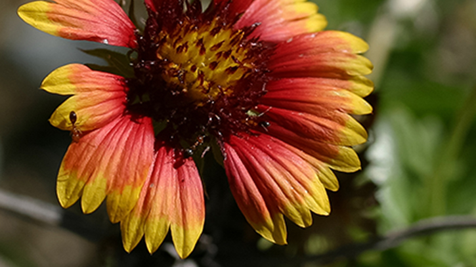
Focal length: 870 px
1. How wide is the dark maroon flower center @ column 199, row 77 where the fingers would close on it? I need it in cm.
2.5 cm
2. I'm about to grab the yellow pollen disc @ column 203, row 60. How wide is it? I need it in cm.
1.7 cm
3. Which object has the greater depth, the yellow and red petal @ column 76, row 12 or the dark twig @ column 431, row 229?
the dark twig
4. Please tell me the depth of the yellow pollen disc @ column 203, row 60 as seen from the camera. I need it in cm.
15.2 cm
